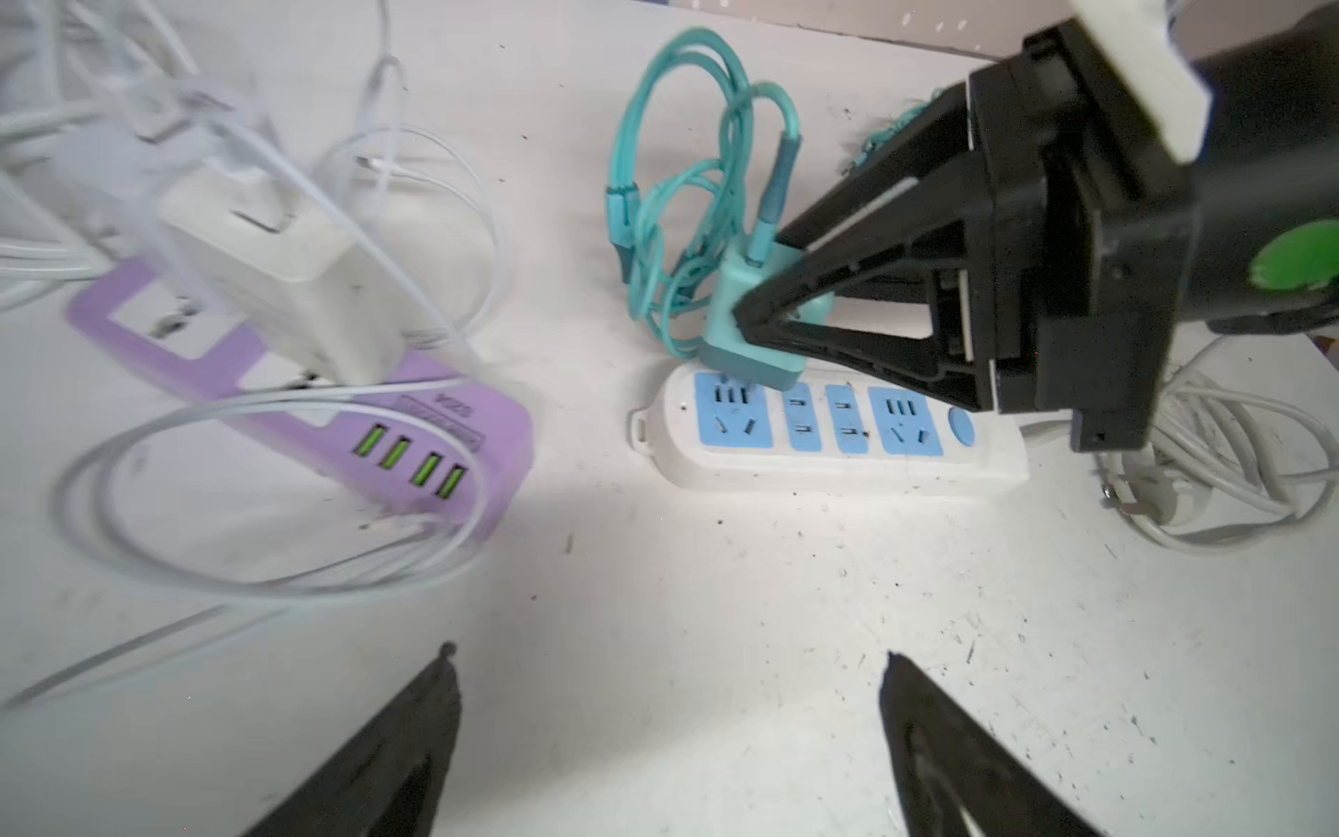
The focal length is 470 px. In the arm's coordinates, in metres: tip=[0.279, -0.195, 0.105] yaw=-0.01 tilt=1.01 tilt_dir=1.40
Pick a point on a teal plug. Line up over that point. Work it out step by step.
Teal plug: at (727, 353)
Going straight down, the gripper lands at: (602, 683)
Offset right in the image ≈ 0.032 m
Offset up in the image ≈ 0.103 m
Image right, in the arm's axes = (cos(yaw), sin(yaw)) = (cos(-0.01), sin(-0.01)) = (1.000, -0.010)
Image up, in the arm's axes = (-sin(yaw), cos(yaw)) = (0.010, 1.000)
Move = offset right × image right + offset up × image up = 0.032 × (1.000, -0.010) + 0.103 × (0.010, 1.000) = (0.033, 0.103) m
Goal = tip + move = (0.279, -0.195) + (0.033, 0.103) = (0.312, -0.092) m
Length of the move = √(0.033² + 0.103²) = 0.108 m
Lined up before moving (within 0.02 m)? 0.108 ≥ 0.02, so no
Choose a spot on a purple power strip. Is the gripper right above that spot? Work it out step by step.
Purple power strip: at (485, 420)
Going straight down, the gripper lands at: (602, 683)
Offset right in the image ≈ -0.054 m
Offset up in the image ≈ 0.080 m
Image right, in the arm's axes = (cos(yaw), sin(yaw)) = (cos(-0.01), sin(-0.01)) = (1.000, -0.010)
Image up, in the arm's axes = (-sin(yaw), cos(yaw)) = (0.010, 1.000)
Move = offset right × image right + offset up × image up = -0.054 × (1.000, -0.010) + 0.080 × (0.010, 1.000) = (-0.053, 0.081) m
Goal = tip + move = (0.279, -0.195) + (-0.053, 0.081) = (0.226, -0.114) m
Length of the move = √((-0.053)² + 0.081²) = 0.097 m
Lined up (within 0.02 m)? 0.097 ≥ 0.02, so no
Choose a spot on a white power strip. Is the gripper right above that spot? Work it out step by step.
White power strip: at (844, 434)
Going straight down, the gripper lands at: (602, 683)
Offset right in the image ≈ 0.100 m
Offset up in the image ≈ 0.094 m
Image right, in the arm's axes = (cos(yaw), sin(yaw)) = (cos(-0.01), sin(-0.01)) = (1.000, -0.010)
Image up, in the arm's axes = (-sin(yaw), cos(yaw)) = (0.010, 1.000)
Move = offset right × image right + offset up × image up = 0.100 × (1.000, -0.010) + 0.094 × (0.010, 1.000) = (0.101, 0.093) m
Goal = tip + move = (0.279, -0.195) + (0.101, 0.093) = (0.380, -0.102) m
Length of the move = √(0.101² + 0.093²) = 0.137 m
Lined up (within 0.02 m)? 0.137 ≥ 0.02, so no
